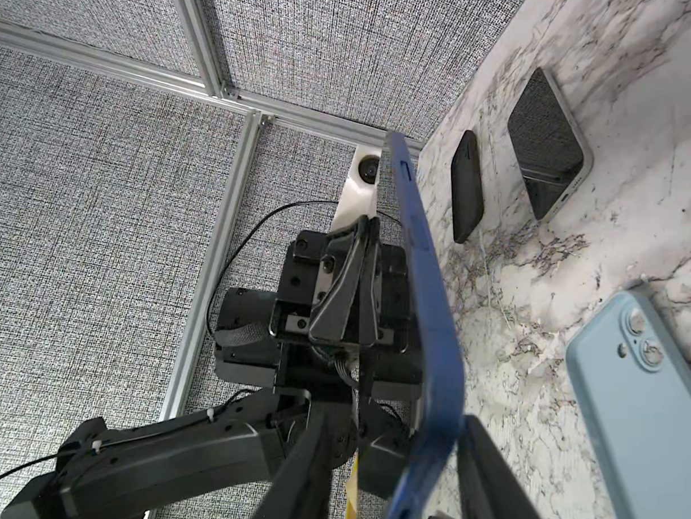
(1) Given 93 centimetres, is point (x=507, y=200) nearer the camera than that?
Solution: yes
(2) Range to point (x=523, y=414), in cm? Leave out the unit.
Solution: 30.5
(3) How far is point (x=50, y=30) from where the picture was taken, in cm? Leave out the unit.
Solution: 80.8
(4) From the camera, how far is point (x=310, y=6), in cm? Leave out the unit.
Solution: 59.0
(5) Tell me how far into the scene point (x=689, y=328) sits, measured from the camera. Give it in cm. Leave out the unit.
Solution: 17.5
